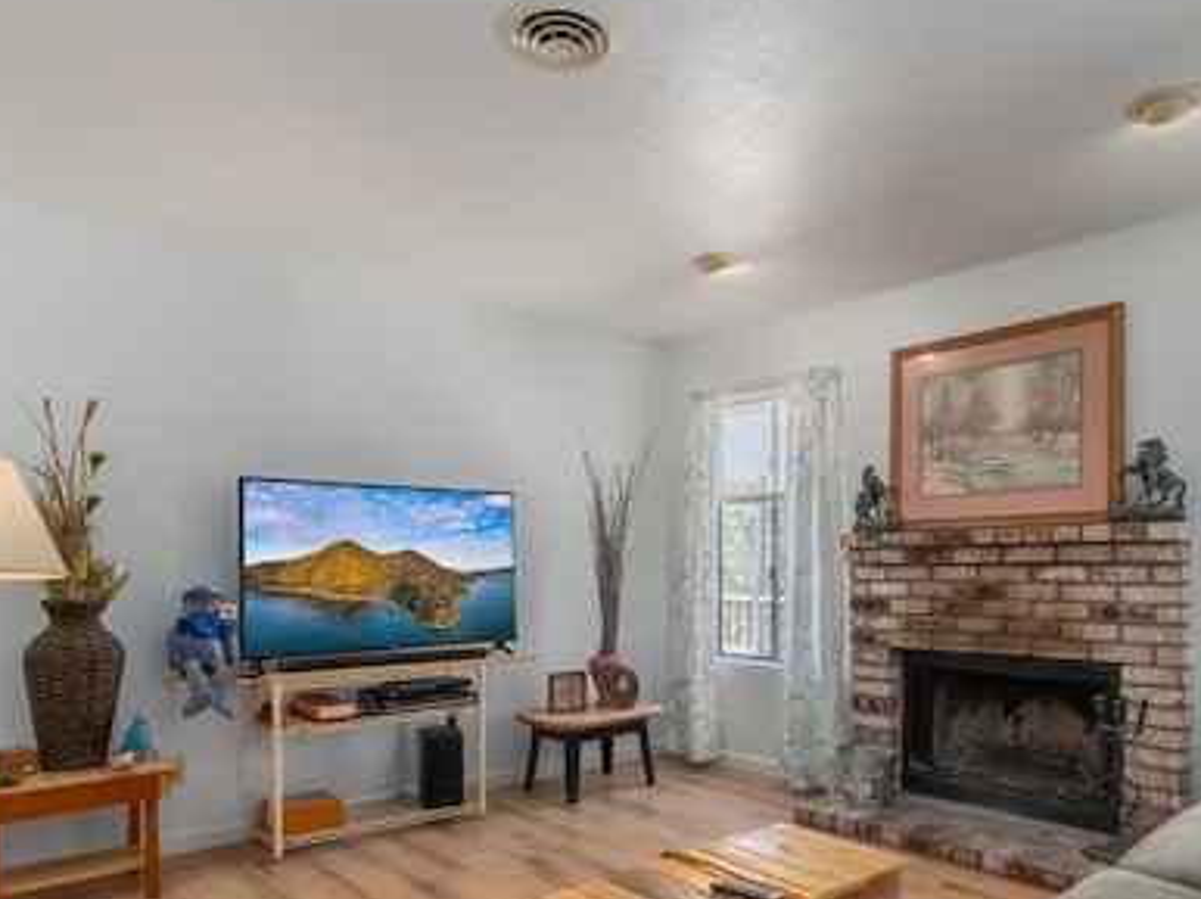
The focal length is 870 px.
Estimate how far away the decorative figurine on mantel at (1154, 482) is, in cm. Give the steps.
Edges: (1154, 437), (1154, 517)
Actual span ≈ 30.8 cm
Apparent span = 517 - 437 = 80 px
Distance = focal length · actual span / apparent span = 870 · 30.8 / 80 = 334.9 cm
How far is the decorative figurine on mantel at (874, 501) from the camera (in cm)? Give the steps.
Edges: (870, 464), (873, 529)
Actual span ≈ 31.5 cm
Apparent span = √((873 - 870)² + (529 - 464)²) = 65 px
Distance = focal length · actual span / apparent span = 870 · 31.5 / 65 = 421.6 cm
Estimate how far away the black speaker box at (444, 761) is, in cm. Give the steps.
Edges: (440, 724), (442, 808)
Actual span ≈ 38.2 cm
Apparent span = √((442 - 440)² + (808 - 724)²) = 84 px
Distance = focal length · actual span / apparent span = 870 · 38.2 / 84 = 395.6 cm
